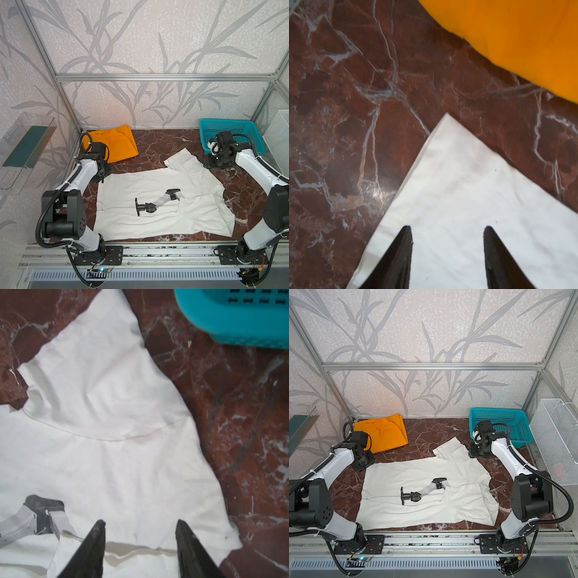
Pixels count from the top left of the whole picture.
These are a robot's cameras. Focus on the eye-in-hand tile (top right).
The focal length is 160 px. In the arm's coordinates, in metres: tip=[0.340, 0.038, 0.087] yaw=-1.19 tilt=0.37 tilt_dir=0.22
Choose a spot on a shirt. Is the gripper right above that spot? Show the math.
Shirt: pixel (469, 212)
Spot straight below the gripper: (443, 186)
Offset right in the image ≈ 0.028 m
Offset up in the image ≈ -0.029 m
Image right, in the arm's axes = (cos(yaw), sin(yaw)) = (cos(-1.19), sin(-1.19)) = (0.372, -0.928)
Image up, in the arm's axes = (-sin(yaw), cos(yaw)) = (0.928, 0.372)
Move = offset right * image right + offset up * image up = 0.028 * (0.372, -0.928) + (-0.029) * (0.928, 0.372) = (-0.016, -0.037) m
New position = tip + move = (0.340, 0.038) + (-0.016, -0.037) = (0.324, 0.001) m
Length of the move = sqrt((-0.016)^2 + (-0.037)^2) = 0.040 m
Lined up (within 0.02 m)? 0.040 >= 0.02, so no
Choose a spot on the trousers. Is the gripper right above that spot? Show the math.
Trousers: pixel (569, 50)
Spot straight below the gripper: (443, 186)
Offset right in the image ≈ 0.095 m
Offset up in the image ≈ 0.115 m
Image right, in the arm's axes = (cos(yaw), sin(yaw)) = (cos(-1.19), sin(-1.19)) = (0.372, -0.928)
Image up, in the arm's axes = (-sin(yaw), cos(yaw)) = (0.928, 0.372)
Move = offset right * image right + offset up * image up = 0.095 * (0.372, -0.928) + 0.115 * (0.928, 0.372) = (0.142, -0.045) m
New position = tip + move = (0.340, 0.038) + (0.142, -0.045) = (0.482, -0.007) m
Length of the move = sqrt(0.142^2 + (-0.045)^2) = 0.149 m
Lined up (within 0.02 m)? 0.149 >= 0.02, so no
